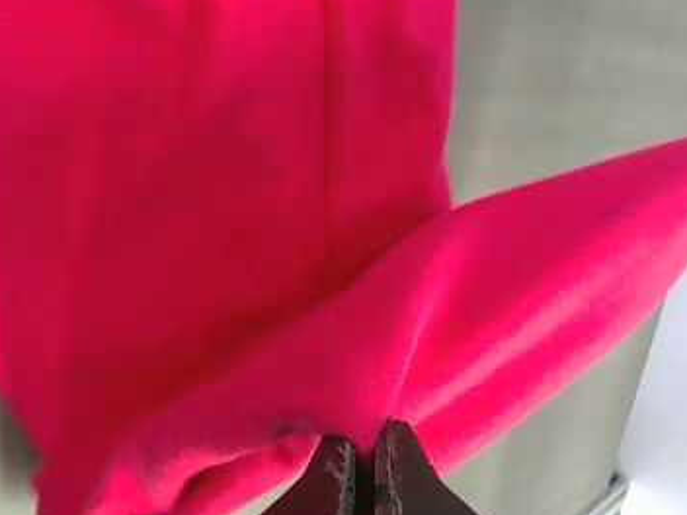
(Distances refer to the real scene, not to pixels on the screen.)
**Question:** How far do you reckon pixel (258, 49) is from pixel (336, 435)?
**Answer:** ~0.181 m

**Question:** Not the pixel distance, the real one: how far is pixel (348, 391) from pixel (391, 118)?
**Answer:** ~0.201 m

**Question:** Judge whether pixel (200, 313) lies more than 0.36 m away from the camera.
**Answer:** nope

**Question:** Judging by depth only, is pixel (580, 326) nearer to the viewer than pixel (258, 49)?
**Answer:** yep

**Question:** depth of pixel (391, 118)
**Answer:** Roughly 0.322 m.

